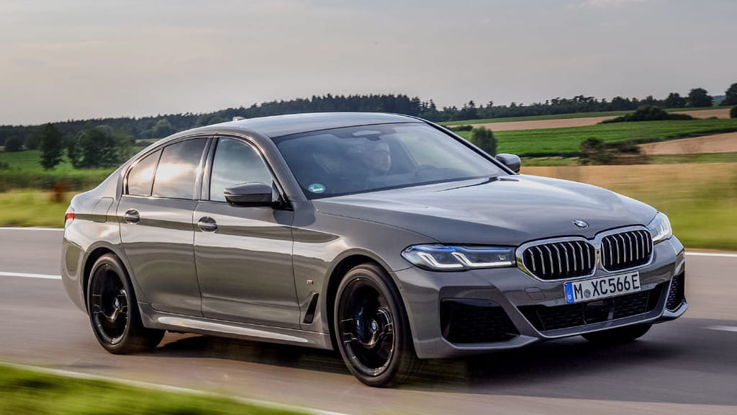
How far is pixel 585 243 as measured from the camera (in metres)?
6.10

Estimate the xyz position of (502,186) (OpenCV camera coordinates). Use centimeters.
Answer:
(79, -12, 697)

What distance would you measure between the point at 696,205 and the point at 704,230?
4.99 feet

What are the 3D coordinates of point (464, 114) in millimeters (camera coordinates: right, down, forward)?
(1977, -1903, 24297)

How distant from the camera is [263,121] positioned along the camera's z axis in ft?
25.7

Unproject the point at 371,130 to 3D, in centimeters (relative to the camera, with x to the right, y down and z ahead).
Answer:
(2, -49, 754)

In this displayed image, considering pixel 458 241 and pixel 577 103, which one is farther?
pixel 577 103

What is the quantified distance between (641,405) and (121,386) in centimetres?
261

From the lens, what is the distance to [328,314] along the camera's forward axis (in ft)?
21.2

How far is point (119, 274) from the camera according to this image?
26.5 feet

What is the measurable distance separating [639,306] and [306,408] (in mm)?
1918

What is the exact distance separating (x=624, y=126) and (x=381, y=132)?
24.1m

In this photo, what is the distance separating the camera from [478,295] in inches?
231

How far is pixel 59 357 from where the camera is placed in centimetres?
805

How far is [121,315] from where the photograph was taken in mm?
8180

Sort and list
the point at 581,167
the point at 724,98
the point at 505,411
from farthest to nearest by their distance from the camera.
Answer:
the point at 724,98
the point at 581,167
the point at 505,411

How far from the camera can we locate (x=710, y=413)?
5.42 m

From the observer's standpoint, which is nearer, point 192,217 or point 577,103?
point 192,217

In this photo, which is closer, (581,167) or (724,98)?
(581,167)

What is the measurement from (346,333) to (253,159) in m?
1.45

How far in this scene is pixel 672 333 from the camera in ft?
24.5

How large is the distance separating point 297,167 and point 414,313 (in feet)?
4.90

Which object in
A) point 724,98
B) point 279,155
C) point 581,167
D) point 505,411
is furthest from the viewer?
point 724,98
